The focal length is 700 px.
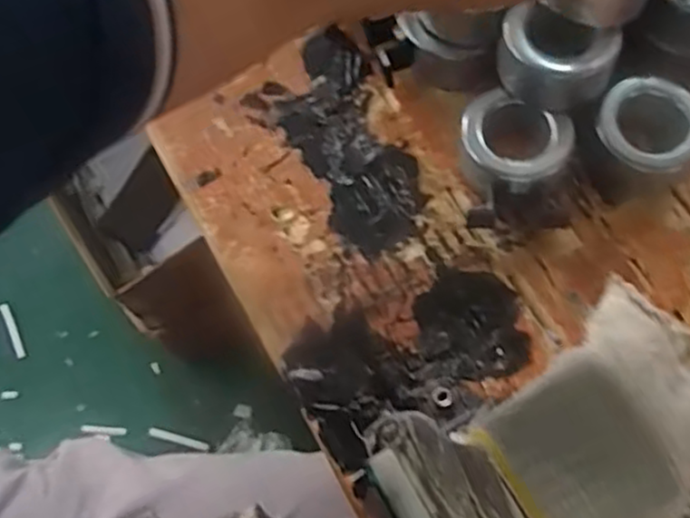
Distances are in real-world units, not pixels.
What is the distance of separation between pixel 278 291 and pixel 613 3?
263 mm

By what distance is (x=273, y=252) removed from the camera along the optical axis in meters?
0.459

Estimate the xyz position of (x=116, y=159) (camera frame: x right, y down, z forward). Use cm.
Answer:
(-32.8, -14.4, 105.4)

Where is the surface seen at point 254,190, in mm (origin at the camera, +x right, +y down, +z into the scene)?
(-59, -46, 477)

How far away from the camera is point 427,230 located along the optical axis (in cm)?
45.2

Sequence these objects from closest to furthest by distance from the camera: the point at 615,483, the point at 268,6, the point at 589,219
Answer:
the point at 268,6 < the point at 615,483 < the point at 589,219

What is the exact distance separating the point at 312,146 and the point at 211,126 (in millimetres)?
72

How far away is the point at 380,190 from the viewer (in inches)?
18.32

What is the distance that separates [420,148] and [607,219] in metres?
0.132

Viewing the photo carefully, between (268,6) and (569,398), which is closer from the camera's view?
(268,6)

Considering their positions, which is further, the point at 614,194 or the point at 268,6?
the point at 614,194

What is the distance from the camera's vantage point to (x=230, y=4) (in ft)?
0.779

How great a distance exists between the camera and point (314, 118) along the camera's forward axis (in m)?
0.490

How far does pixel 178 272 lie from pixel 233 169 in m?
0.531

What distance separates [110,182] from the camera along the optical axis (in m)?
1.071

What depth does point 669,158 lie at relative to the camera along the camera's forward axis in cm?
42.8

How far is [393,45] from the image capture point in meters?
0.485

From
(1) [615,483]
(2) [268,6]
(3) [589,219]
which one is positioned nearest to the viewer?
(2) [268,6]

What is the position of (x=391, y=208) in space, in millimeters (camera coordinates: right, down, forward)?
(31, -33, 460)

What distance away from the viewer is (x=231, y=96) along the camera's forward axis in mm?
502

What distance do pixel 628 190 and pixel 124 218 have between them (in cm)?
79.1

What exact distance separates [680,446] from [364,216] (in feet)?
0.782

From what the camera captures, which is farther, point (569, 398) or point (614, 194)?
point (614, 194)
